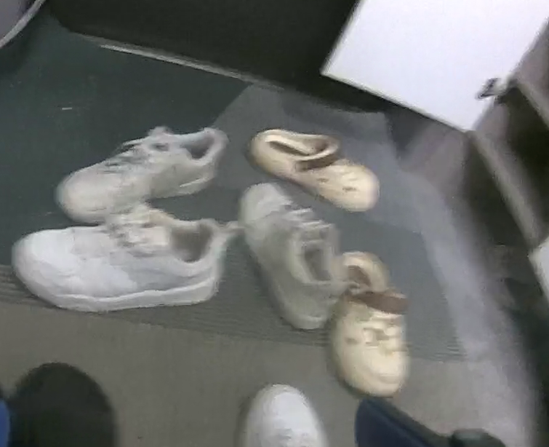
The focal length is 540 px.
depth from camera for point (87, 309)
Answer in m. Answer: 0.680 m
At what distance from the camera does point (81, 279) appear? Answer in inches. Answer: 25.8 in
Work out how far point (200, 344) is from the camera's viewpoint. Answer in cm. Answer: 72.0 cm
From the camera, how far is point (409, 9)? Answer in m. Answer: 0.971 m
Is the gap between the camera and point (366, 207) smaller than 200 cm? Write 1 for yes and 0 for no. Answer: 1
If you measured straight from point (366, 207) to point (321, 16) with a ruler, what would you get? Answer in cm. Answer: 44.8 cm
